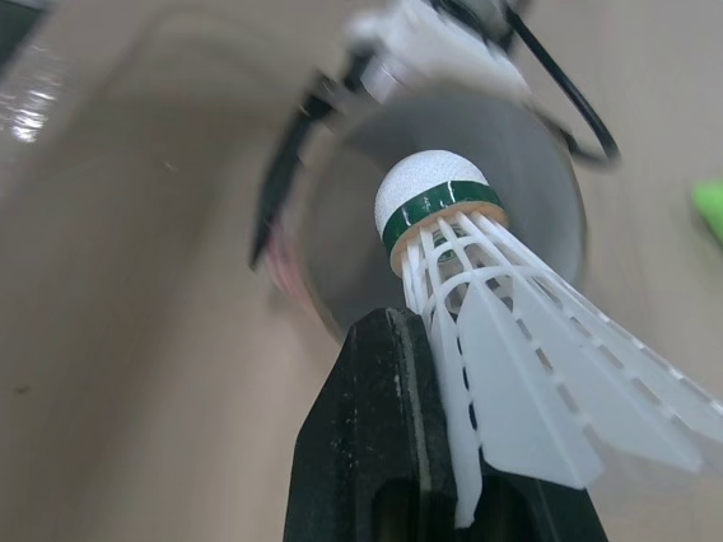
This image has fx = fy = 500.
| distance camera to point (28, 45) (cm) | 26 |
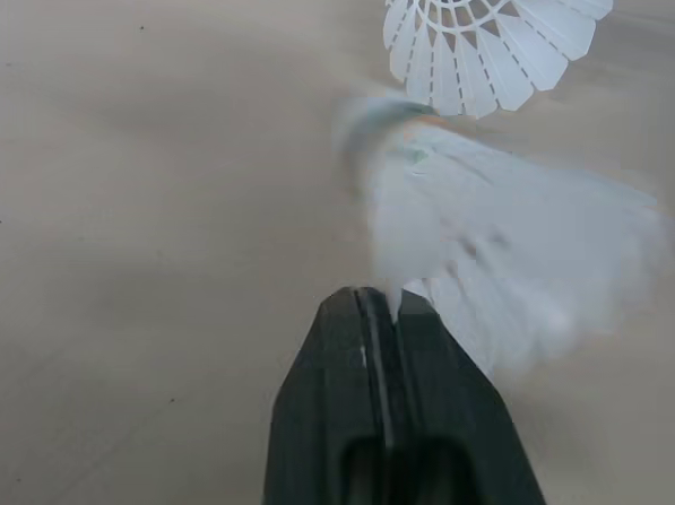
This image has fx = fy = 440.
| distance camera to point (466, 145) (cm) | 15 |
